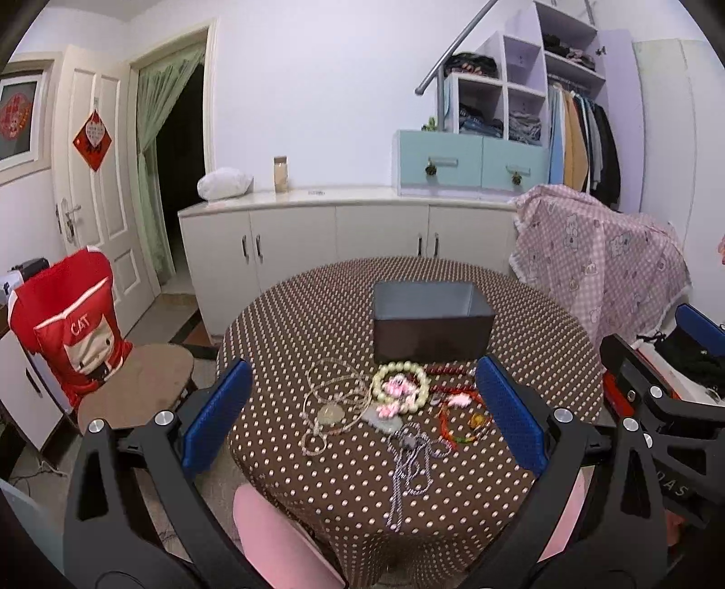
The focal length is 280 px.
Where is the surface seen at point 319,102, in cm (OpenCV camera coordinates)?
(-24.1, -96.7, 128.5)

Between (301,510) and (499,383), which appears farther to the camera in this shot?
(301,510)

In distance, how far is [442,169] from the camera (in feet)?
3.578

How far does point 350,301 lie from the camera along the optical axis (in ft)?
1.509

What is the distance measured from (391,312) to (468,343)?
100mm

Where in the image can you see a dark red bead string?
(446, 369)

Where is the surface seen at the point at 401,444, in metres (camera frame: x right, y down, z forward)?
(0.033, 0.146, 0.217)

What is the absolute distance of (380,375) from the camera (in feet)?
0.965

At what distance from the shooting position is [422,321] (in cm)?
29.3

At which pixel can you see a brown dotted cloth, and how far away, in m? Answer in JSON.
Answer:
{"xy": [522, 326], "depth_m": 0.375}

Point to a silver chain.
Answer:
[410, 462]

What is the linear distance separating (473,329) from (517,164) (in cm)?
110.8

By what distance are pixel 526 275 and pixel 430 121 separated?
88.4 cm

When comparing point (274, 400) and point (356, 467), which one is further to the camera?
point (274, 400)

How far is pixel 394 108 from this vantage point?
128.9 centimetres

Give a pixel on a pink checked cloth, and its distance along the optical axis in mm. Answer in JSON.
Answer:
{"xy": [602, 267], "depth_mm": 635}

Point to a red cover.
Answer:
[69,335]

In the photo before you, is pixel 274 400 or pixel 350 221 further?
pixel 350 221

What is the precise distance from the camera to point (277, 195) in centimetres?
129.3

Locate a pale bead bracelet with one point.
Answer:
(400, 388)

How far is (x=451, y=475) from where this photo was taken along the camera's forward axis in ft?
0.602

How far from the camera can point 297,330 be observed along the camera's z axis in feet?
1.258

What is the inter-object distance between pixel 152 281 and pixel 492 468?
2.473 m
